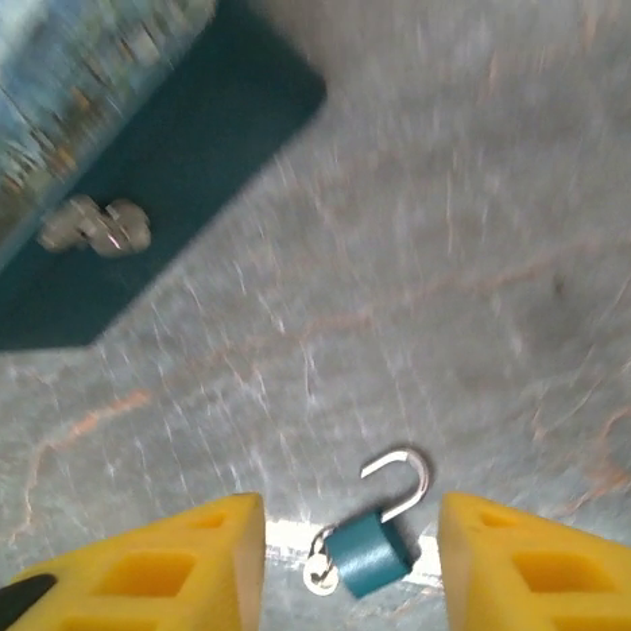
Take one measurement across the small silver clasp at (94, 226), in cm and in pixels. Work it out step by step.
Actual size: about 3.6 cm
Endpoints: (45, 221), (150, 232)
Size in the image = sqrt((150 - 45)^2 + (232 - 221)^2) = 106 px
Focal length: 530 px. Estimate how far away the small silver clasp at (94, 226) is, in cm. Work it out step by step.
Depth = focal length * actual size / size in the image = 530 * 3.6 / 106 = 18.0 cm
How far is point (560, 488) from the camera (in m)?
0.171
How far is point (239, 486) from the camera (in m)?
0.217
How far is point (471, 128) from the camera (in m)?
0.181
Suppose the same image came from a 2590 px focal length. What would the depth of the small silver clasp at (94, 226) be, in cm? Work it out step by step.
Depth = focal length * actual size / size in the image = 2590 * 3.6 / 106 = 88.0 cm
